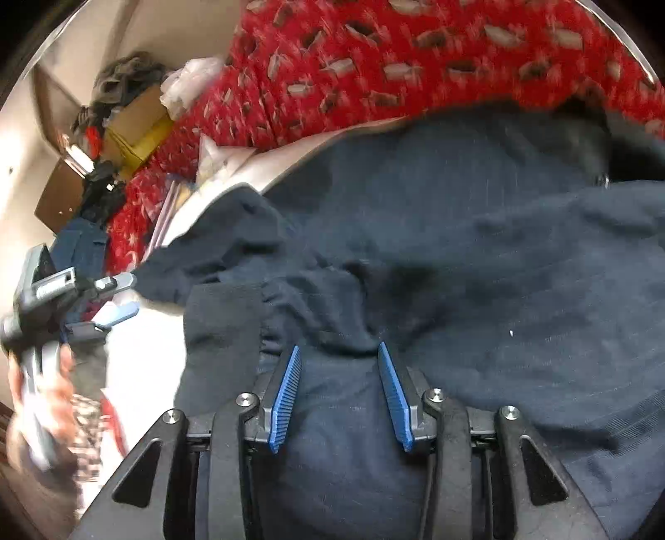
- How much is the distance from the dark navy sweatshirt seen at x=477, y=258 to the surface at x=229, y=130?
(1) 0.32 m (2) 0.52 m
- 2
- What's the depth of the dark navy sweatshirt seen at x=477, y=258 in this frame?
(1) 0.24 m (2) 0.12 m
- 2
- The surface at x=476, y=177 to the surface at x=145, y=243, how far?
(1) 0.38 m (2) 0.82 m (3) 0.18 m
- 2
- Tell which is farther away: the surface at x=346, y=277 or the surface at x=177, y=138.
(1) the surface at x=177, y=138 (2) the surface at x=346, y=277
- 1
- is the surface at x=360, y=78 nearer to camera compared to the surface at x=400, y=257
(1) No (2) Yes
- 1
- Estimate depth: the surface at x=476, y=177.
(1) 0.10 m (2) 0.14 m
- 2
- Give me the range from the camera to the surface at x=229, y=130.
(1) 0.69 m (2) 0.42 m
- 2
- What depth does the camera see the surface at x=145, y=243 at?
(1) 0.98 m (2) 1.58 m (3) 0.38 m (4) 0.61 m
- 4
